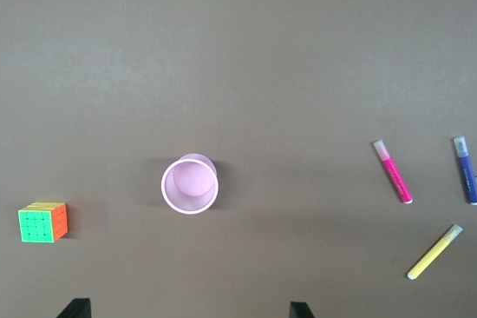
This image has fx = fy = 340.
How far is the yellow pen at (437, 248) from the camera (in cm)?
63.3
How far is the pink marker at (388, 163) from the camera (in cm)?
64.1
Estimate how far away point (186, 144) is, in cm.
61.3
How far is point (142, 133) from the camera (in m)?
0.611
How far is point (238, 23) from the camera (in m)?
0.563
